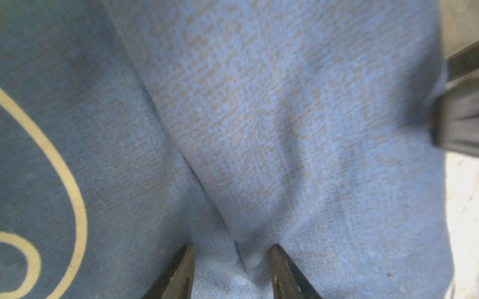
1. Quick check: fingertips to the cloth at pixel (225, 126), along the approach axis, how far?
About 0.6 cm.
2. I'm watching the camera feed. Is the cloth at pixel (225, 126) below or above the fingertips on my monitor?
Above.
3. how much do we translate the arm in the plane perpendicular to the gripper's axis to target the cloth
0.5 cm left, then 6.5 cm up.
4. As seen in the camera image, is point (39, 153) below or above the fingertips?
Above.
